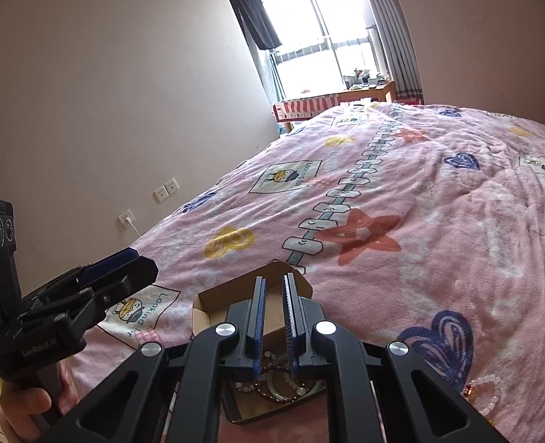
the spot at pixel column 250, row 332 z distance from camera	8 cm
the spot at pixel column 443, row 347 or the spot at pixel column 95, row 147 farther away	the spot at pixel column 95, row 147
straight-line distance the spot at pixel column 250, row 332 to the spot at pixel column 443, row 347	30 cm
